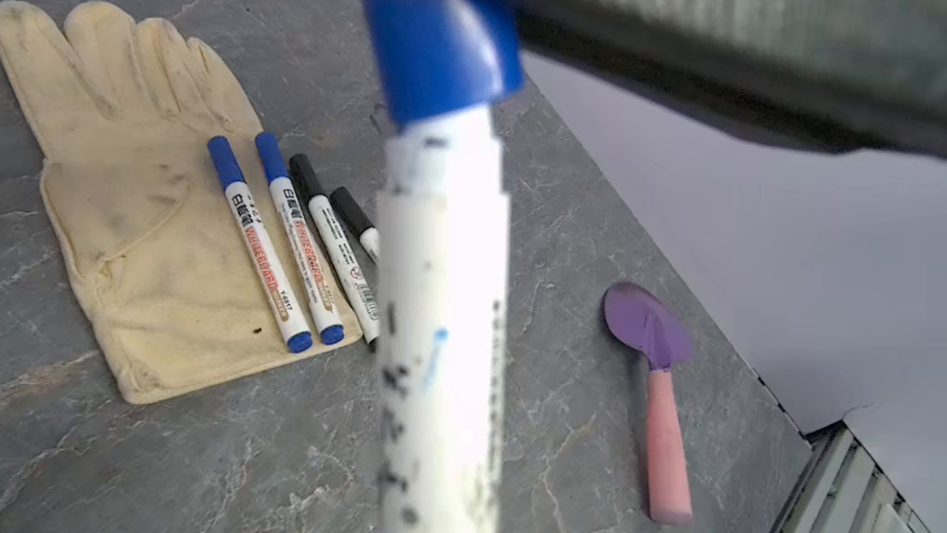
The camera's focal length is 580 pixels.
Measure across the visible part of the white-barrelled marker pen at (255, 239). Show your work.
True span ≈ 13.7 cm
Opposite edges: (213, 138), (303, 351)
Span in the image = √((303 − 213)² + (351 − 138)²) = 231 px
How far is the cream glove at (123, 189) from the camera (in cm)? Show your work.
True span ≈ 12.2 cm
Opposite edges: (48, 213), (253, 148)
Span in the image = √((253 − 48)² + (213 − 148)²) = 215 px
Depth = focal length × true span / span in the image = 580 × 12.2 / 215 = 32.9 cm
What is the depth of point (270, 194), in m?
0.358
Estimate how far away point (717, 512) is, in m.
0.422
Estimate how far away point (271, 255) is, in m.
0.321
